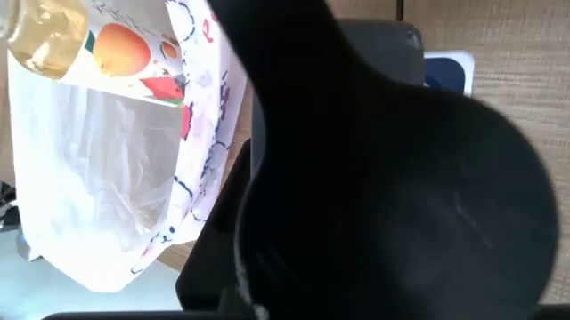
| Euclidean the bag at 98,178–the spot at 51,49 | 13.5 cm. |
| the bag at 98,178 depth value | 28.4 cm. |
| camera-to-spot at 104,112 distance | 29.1 cm. |
